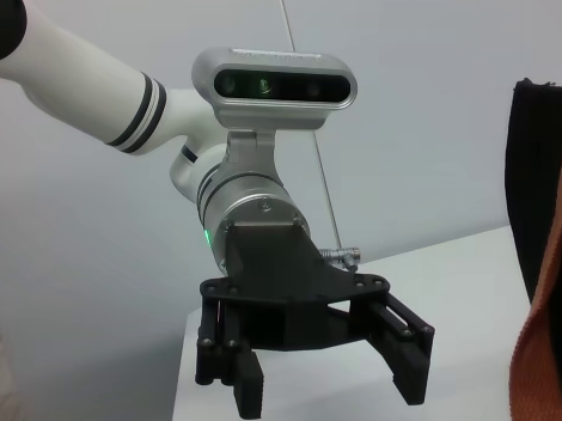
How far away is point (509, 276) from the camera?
2.339 feet

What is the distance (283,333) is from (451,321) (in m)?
0.333

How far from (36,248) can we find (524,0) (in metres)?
0.620

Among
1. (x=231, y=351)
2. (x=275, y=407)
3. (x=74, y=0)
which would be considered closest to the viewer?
(x=231, y=351)

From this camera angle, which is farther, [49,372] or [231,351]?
[49,372]

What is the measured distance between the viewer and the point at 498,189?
0.860 meters

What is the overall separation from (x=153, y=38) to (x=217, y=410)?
41.5cm

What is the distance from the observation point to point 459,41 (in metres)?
0.823

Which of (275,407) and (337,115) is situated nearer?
(275,407)

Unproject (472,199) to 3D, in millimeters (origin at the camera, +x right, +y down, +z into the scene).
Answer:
(230, -14, 859)

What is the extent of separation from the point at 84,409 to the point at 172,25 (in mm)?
456

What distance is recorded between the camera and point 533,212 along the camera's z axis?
0.999 feet

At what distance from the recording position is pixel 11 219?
82.2cm

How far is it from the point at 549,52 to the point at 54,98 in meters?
0.595

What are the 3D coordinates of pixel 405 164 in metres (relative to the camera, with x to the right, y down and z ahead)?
(0.147, -0.054, 0.843)

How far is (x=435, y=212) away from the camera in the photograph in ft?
2.811

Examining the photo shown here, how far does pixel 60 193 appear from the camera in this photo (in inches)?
32.34

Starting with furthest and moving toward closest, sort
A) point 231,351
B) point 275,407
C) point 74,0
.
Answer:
point 74,0
point 275,407
point 231,351

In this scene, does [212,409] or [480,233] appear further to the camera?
[480,233]

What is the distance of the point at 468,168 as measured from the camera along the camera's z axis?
0.851 m

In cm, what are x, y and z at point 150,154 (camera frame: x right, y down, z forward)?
(-14.7, -6.3, 82.3)

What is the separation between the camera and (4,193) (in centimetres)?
81.6

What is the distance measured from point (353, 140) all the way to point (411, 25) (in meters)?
0.145
